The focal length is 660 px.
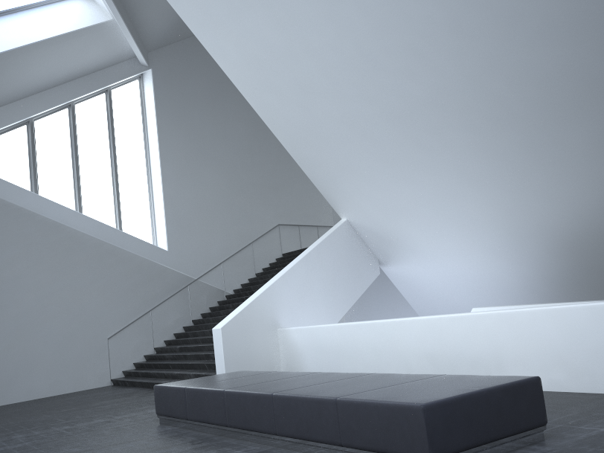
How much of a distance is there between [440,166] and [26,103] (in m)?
11.4

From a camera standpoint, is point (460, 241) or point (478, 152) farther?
point (460, 241)

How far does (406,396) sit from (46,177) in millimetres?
15296

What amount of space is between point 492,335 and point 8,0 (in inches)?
540

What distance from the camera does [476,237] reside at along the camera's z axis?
14.2 meters

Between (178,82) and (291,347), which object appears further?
(178,82)

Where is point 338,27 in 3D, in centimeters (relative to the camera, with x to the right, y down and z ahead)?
(59, -322, 1068)

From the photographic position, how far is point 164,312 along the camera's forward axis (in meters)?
19.9

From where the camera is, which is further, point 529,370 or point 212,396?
point 529,370

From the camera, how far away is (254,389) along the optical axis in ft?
25.1

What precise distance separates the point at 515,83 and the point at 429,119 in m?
2.20

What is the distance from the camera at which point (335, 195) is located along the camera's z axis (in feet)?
54.9

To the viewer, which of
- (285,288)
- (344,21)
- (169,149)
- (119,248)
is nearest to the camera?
(344,21)

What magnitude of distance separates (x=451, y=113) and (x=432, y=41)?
1.60m

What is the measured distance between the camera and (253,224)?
2341 centimetres

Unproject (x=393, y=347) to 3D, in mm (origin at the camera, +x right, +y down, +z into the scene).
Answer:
(1534, 2040, 11069)

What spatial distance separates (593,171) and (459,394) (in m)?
5.98

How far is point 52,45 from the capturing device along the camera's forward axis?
1675cm

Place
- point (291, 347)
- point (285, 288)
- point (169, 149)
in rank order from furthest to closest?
point (169, 149) > point (285, 288) > point (291, 347)

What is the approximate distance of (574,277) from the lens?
13116 millimetres

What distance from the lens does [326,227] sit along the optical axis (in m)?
26.5

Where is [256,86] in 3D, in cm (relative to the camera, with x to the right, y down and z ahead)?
(-96, -300, 1415)

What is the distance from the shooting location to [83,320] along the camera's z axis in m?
17.8
